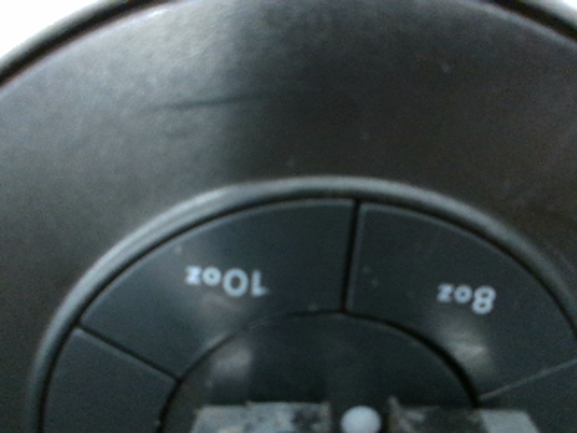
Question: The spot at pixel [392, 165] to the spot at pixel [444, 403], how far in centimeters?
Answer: 3.0 cm

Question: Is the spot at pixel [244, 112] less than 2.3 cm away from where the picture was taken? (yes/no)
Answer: No

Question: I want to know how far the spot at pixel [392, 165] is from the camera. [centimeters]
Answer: 5.6 cm

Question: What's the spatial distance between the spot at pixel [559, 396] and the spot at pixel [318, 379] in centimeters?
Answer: 2.9 cm

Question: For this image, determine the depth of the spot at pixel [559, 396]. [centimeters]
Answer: 6.6 cm

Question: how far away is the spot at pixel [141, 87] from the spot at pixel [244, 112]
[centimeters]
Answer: 1.0 cm

